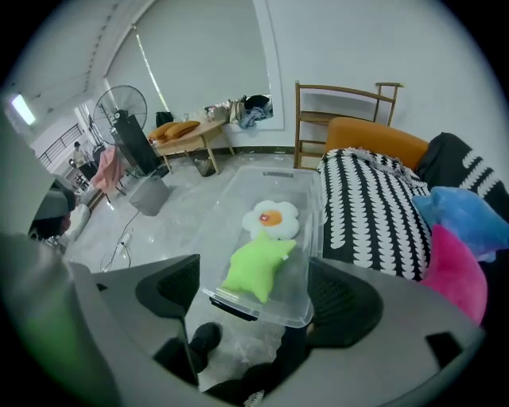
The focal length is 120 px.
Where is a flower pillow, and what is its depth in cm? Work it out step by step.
Pixel: (271, 219)
Opposite edges: (242, 220), (297, 220)
Size in pixels = 297 − 242 = 55 px
Physical size ≈ 33.9 cm
Depth = focal length × physical size ÷ size in pixels = 120 × 33.9 ÷ 55 = 74.0 cm
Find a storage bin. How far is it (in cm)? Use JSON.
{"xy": [231, 215], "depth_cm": 64.7}
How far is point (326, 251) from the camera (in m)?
0.30
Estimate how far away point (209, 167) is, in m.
1.26
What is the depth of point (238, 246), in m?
0.68
